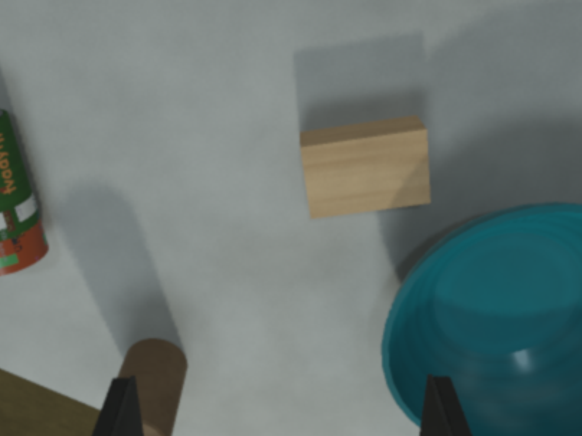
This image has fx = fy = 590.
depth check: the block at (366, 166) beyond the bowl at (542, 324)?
no
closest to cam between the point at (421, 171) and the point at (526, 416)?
the point at (421, 171)
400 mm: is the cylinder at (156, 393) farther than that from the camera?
no
